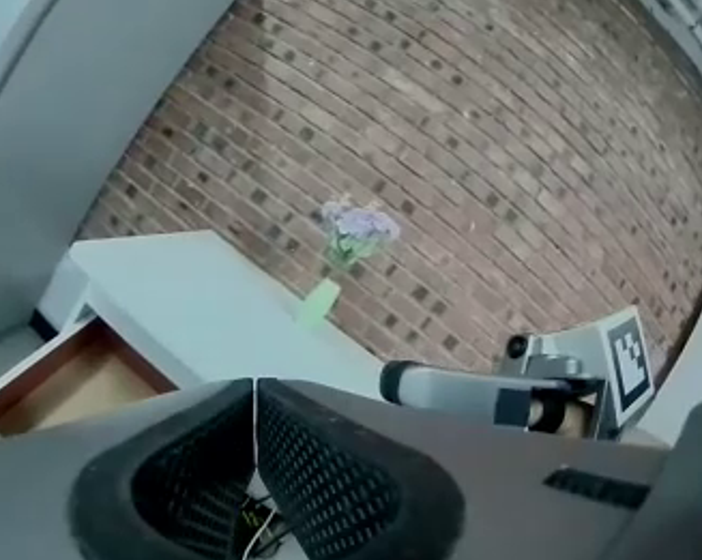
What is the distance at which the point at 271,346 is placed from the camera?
58.6 centimetres

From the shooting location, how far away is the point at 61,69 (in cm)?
38.6

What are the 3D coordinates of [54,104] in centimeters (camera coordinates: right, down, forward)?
(-61.1, -36.6, 42.9)

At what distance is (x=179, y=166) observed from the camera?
2.907 ft

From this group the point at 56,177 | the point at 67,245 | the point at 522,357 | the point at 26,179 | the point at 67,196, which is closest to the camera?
the point at 522,357

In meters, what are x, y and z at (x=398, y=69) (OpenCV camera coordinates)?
(0.182, -0.646, 0.916)

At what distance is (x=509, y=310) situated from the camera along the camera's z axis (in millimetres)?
1106

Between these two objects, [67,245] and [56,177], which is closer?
[56,177]

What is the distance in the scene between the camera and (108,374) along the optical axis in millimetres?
484

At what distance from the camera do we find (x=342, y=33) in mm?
870

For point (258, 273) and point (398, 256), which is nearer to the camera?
point (258, 273)

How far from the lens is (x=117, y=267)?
0.38 metres

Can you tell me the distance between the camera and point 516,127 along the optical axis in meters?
1.00

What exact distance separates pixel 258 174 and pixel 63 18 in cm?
67.2

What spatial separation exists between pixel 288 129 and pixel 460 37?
0.66m

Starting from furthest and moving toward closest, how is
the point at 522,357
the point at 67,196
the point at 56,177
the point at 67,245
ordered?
the point at 67,245
the point at 67,196
the point at 56,177
the point at 522,357

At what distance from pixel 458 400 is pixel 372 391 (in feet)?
2.00

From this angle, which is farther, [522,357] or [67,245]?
[67,245]

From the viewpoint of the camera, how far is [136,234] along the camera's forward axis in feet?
2.99

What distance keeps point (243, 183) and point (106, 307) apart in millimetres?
636

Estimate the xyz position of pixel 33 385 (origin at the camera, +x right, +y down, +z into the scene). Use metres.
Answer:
(-0.482, 0.197, 0.354)

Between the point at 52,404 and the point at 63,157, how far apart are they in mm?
605

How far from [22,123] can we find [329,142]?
82.0cm
